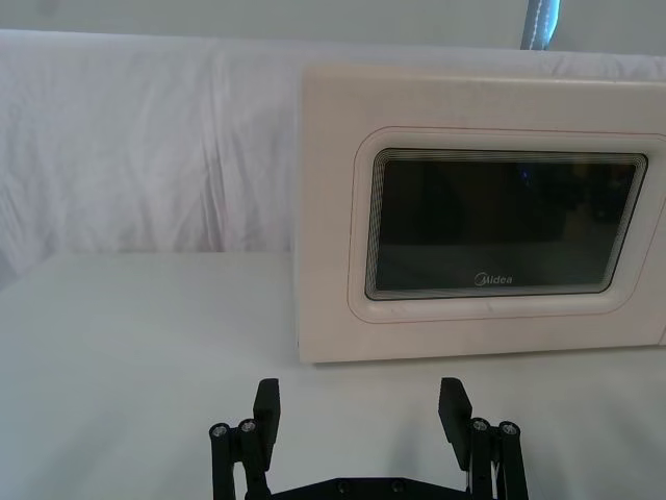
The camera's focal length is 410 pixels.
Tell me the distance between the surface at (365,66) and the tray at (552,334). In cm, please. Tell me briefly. I don't see any tray in this image.
Give a pixel on the door, and its distance along the optical axis in cm. (500,223), 33.8 cm
